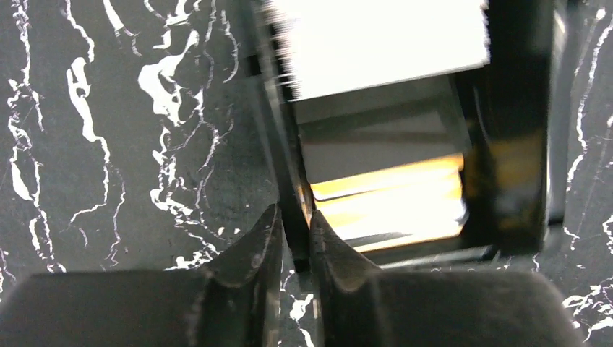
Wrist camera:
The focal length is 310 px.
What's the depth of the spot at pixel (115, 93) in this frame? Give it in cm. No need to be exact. 20 centimetres
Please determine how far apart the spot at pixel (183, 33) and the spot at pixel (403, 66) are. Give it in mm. 130 millimetres
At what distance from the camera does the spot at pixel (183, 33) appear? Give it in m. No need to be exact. 0.18 metres
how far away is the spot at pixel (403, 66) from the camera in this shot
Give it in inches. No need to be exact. 5 inches
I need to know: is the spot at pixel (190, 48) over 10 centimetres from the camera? yep
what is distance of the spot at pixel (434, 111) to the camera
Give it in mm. 179 millimetres
